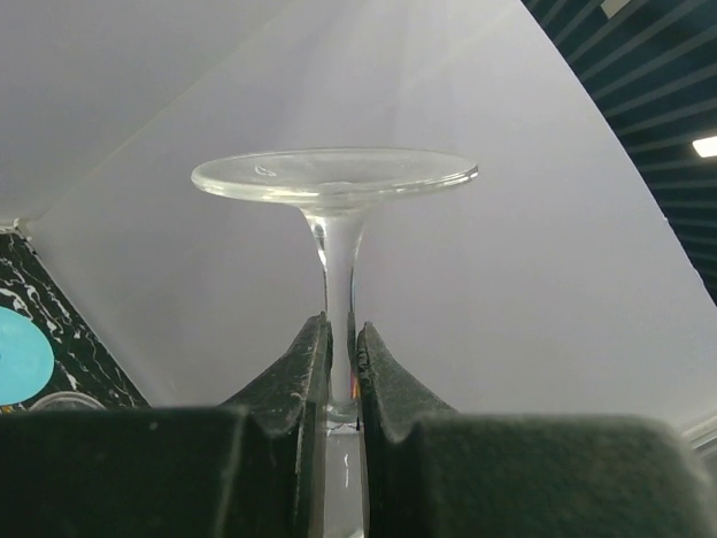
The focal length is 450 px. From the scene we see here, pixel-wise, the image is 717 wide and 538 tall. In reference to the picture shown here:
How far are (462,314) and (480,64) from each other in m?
0.41

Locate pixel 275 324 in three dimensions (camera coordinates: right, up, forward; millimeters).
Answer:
(-158, -105, 850)

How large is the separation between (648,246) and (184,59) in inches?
32.64

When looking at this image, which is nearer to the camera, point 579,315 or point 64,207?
point 579,315

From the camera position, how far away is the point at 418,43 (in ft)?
2.42

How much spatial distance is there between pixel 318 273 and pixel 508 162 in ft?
1.23

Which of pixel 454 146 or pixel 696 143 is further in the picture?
pixel 696 143

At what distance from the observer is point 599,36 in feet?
8.53

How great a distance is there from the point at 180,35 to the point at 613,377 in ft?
2.99

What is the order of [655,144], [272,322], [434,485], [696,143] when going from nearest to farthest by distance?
[434,485] → [272,322] → [696,143] → [655,144]

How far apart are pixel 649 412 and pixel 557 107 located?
0.54 m

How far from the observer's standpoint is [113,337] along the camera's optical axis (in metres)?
0.88

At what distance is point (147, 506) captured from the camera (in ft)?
0.10

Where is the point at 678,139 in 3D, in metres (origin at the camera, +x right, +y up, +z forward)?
(1.833, 0.741, 2.596)

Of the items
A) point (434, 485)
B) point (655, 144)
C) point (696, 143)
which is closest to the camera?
point (434, 485)

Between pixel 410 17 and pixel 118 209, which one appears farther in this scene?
pixel 118 209

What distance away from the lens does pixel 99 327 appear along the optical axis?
87.3 centimetres

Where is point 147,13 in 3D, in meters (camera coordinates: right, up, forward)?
(-0.293, 0.355, 0.615)

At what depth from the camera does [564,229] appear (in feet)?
2.46

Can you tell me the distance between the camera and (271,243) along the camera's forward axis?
83.1 cm

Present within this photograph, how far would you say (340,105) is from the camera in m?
0.77

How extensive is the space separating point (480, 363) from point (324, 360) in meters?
0.75

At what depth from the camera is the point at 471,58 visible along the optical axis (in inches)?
28.69
